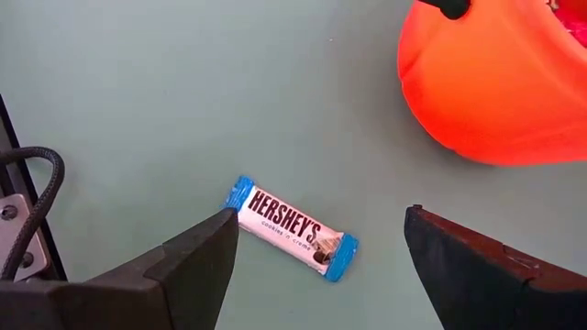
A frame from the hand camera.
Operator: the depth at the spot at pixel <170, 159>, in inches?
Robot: 8.5 in, roughly.
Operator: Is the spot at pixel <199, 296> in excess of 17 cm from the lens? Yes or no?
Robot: no
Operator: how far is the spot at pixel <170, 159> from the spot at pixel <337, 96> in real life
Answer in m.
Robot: Approximately 0.136 m.
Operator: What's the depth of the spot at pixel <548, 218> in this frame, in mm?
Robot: 233 mm from the camera.
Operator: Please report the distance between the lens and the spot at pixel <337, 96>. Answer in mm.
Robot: The spot at pixel <337, 96> sits about 235 mm away.
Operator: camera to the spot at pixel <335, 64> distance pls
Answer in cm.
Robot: 23.9 cm, roughly.
